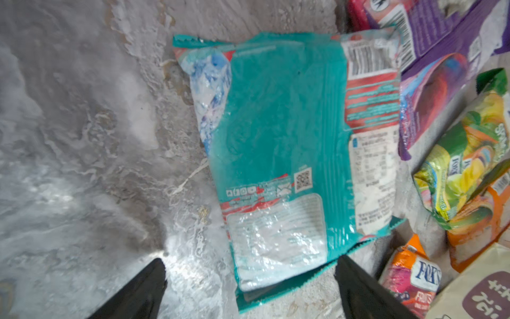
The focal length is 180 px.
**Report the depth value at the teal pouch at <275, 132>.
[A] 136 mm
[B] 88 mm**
B

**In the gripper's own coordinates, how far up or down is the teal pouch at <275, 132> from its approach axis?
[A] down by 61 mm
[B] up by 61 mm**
B

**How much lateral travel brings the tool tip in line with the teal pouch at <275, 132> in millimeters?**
right by 12 mm

